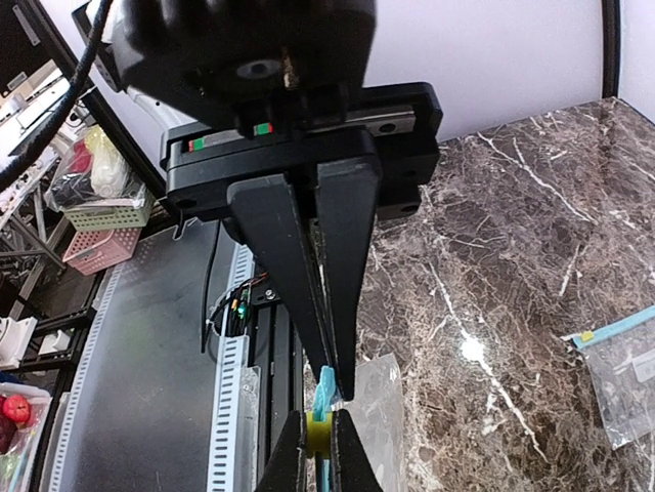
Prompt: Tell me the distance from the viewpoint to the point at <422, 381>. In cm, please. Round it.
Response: About 34 centimeters

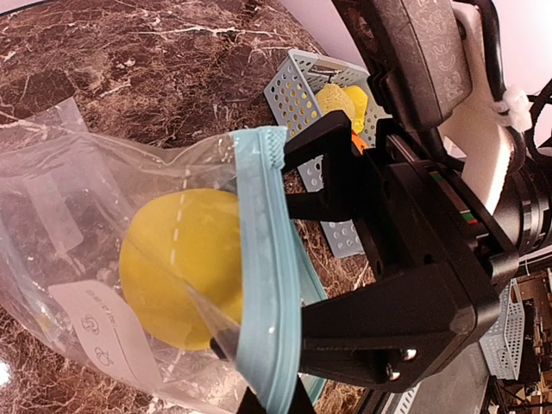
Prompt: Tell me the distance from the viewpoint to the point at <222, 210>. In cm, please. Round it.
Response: About 13 centimeters

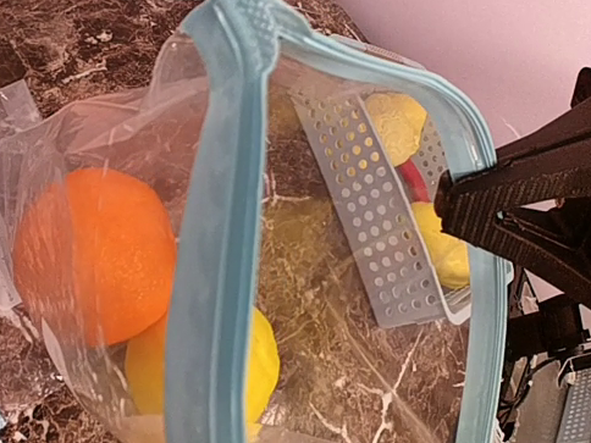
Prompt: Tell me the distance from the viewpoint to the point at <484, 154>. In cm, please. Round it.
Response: About 11 centimeters

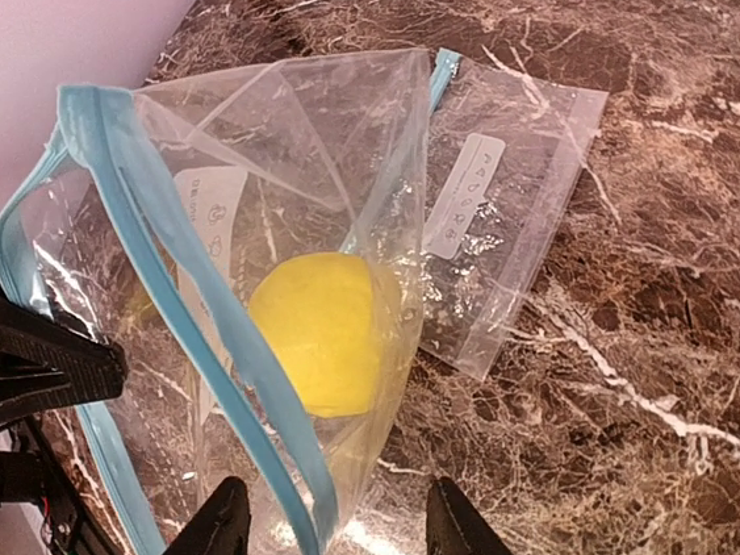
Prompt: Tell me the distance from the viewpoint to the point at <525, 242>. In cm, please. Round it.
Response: About 26 centimeters

